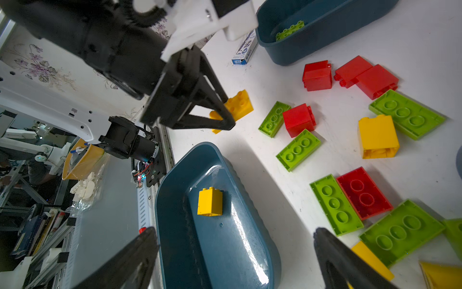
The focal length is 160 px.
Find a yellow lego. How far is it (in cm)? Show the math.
Position in the image: (379, 143)
Endpoints: (376, 117), (380, 157)
Apparent size = √((380 − 376)² + (157 − 117)²) = 40 px
True size ≈ 4.8 cm
Depth = focal length × true size ÷ apparent size = 160 × 4.8 ÷ 40 = 19.2 cm
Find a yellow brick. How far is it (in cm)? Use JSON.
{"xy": [238, 104], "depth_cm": 21.8}
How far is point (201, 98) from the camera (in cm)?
17.0
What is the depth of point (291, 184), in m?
0.25
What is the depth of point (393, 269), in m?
0.17
